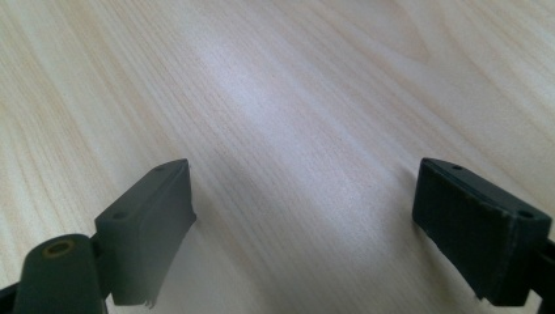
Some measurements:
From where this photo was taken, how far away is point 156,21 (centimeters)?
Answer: 13.0 centimeters from the camera.
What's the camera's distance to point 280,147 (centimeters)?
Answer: The depth is 11.1 centimeters.
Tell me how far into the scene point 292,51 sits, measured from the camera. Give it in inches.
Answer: Its depth is about 4.8 inches.
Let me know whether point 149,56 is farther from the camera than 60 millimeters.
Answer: yes
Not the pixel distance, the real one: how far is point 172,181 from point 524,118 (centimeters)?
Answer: Estimated: 13.0 centimeters.
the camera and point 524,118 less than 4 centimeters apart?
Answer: no
